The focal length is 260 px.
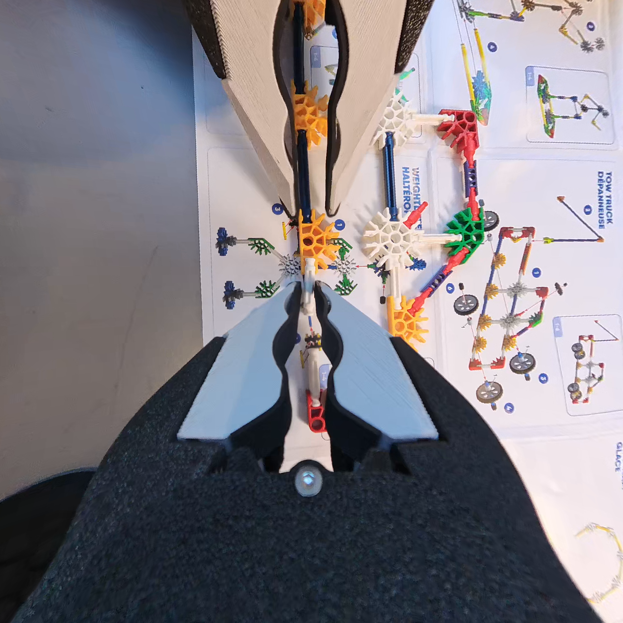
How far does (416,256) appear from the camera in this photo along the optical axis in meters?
0.16

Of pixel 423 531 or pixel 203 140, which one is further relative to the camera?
pixel 203 140

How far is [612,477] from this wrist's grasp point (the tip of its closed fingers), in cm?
24.4

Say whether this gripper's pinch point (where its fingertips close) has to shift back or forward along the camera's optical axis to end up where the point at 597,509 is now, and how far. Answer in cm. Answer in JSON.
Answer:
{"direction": "forward", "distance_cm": 2.3}

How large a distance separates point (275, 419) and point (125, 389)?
11.8 centimetres

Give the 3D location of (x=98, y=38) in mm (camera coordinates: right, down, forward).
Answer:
(-117, -150, 144)

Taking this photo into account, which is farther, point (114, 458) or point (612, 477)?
point (612, 477)

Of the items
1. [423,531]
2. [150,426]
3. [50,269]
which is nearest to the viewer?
[423,531]

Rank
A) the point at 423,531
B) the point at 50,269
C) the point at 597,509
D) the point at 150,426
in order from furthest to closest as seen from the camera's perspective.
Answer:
1. the point at 597,509
2. the point at 50,269
3. the point at 150,426
4. the point at 423,531

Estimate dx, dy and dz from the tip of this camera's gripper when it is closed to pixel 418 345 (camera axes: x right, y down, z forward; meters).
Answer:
(0.068, 0.036, 0.013)

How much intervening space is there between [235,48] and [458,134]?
144 millimetres

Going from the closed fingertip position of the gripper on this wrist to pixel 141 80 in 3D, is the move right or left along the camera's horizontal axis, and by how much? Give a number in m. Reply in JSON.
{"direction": "left", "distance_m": 0.095}

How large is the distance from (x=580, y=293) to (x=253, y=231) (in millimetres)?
224

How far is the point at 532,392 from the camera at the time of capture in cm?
17.3

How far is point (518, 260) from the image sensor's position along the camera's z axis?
175mm

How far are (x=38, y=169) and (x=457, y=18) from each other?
270 millimetres

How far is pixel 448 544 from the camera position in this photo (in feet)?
0.14

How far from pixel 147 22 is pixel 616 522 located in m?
0.43

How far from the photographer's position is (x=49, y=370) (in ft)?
0.45

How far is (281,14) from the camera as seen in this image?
89mm

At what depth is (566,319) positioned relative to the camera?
0.586 feet

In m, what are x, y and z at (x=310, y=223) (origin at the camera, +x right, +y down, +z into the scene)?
(-0.001, -0.052, 0.154)

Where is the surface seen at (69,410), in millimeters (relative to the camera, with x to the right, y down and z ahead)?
(-128, 52, 138)

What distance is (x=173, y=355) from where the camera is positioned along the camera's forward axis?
0.479 feet

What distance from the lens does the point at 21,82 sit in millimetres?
138

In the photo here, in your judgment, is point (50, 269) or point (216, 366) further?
point (50, 269)

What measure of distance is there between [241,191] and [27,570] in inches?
8.20
